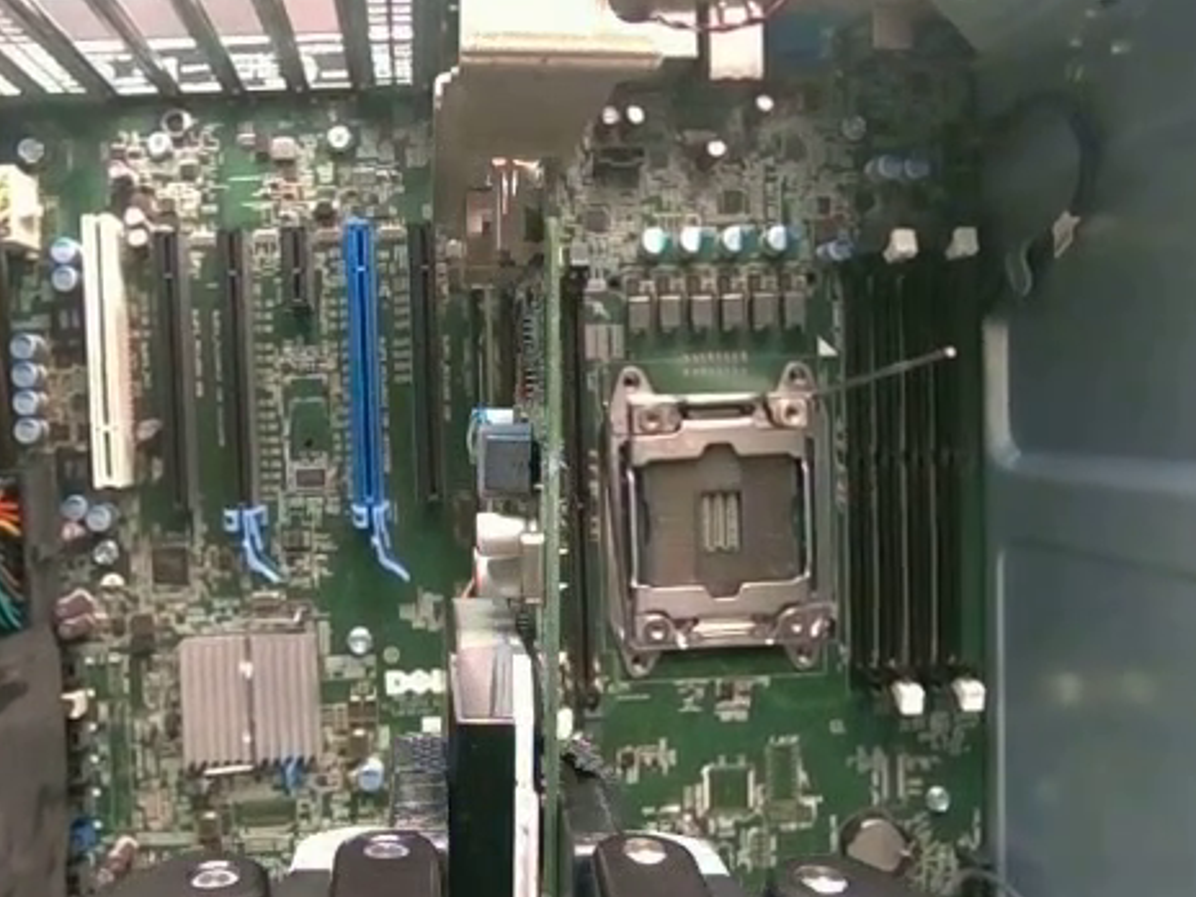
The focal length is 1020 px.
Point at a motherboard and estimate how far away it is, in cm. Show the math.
Location: (282, 364)
Opposite edges: (62, 502), (976, 456)
Apparent size = √((976 − 62)² + (502 − 456)²) = 915 px
Real size ≈ 30.3 cm
Distance from the camera = focal length × real size ÷ apparent size = 1020 × 30.3 ÷ 915 = 33.8 cm
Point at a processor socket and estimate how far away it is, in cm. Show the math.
Location: (704, 493)
Opposite edges: (712, 395), (720, 648)
Apparent size = √((720 − 712)² + (648 − 395)²) = 253 px
Real size ≈ 8.4 cm
Distance from the camera = focal length × real size ÷ apparent size = 1020 × 8.4 ÷ 253 = 33.9 cm
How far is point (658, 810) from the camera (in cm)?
34.3
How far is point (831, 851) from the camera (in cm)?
34.5
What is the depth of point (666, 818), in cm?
34.3
